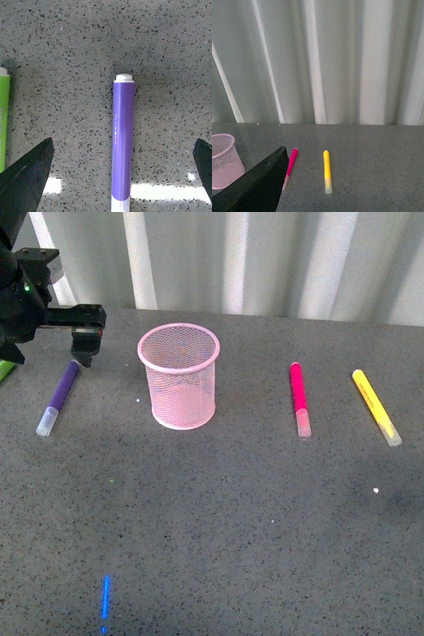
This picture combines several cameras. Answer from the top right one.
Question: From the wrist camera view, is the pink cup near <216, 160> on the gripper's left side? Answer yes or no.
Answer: yes

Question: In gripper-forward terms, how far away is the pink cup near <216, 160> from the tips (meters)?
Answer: 0.198 m

